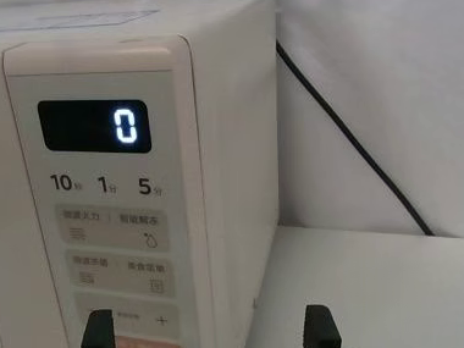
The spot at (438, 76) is 17.2 centimetres above the work surface.
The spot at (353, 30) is 21.6 centimetres above the work surface.
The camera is 28.0 centimetres above the work surface.
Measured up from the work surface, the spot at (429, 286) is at 0.0 centimetres.
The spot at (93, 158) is 20.5 centimetres above the work surface.
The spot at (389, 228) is 0.0 centimetres above the work surface.
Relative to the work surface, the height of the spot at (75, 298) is 12.3 centimetres.
